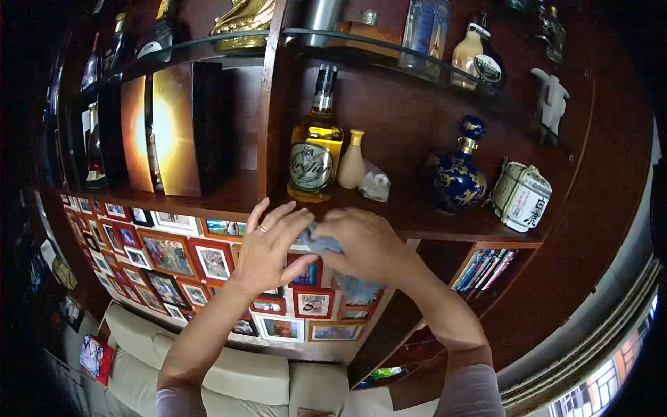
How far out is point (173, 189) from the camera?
33.3 centimetres

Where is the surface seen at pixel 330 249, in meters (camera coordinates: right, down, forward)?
(-0.017, 0.048, 0.278)

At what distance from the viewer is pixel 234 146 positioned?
1.466ft

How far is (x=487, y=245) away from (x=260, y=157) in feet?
1.705

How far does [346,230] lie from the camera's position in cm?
25.7

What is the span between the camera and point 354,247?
25.1 cm

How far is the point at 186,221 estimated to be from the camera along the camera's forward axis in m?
0.539

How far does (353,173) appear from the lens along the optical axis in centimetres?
46.3

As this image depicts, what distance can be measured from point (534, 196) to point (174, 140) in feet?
2.722

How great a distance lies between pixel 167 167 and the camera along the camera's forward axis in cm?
30.6

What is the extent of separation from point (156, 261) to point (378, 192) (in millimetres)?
915

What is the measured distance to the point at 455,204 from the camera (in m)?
0.432

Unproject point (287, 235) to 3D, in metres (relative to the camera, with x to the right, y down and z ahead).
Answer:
(-0.077, 0.032, 0.287)

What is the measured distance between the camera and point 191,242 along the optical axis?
592 millimetres

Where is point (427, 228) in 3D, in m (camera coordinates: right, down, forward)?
(0.198, 0.036, 0.474)
